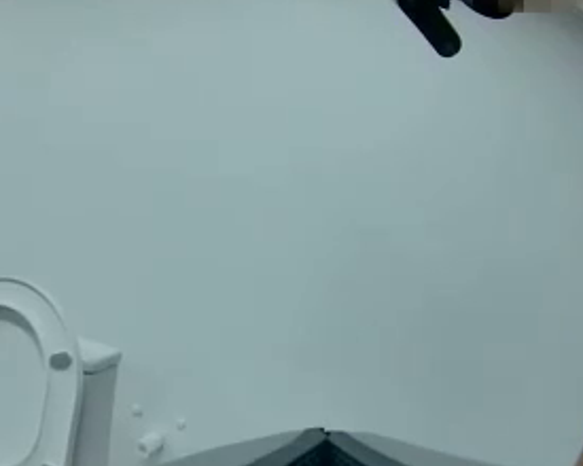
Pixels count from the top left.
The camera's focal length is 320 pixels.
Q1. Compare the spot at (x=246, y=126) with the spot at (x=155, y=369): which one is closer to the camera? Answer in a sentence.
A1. The spot at (x=155, y=369) sits closer.

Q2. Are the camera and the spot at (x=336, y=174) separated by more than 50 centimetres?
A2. Yes.

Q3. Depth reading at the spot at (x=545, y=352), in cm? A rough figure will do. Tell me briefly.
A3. About 86 centimetres from the camera.

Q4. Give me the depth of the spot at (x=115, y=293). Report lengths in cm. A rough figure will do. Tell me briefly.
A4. 93 centimetres from the camera.

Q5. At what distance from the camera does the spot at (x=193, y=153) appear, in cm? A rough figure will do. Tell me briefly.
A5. Around 102 centimetres.

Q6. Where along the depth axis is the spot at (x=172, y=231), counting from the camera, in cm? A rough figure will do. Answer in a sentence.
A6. The depth is 96 centimetres.

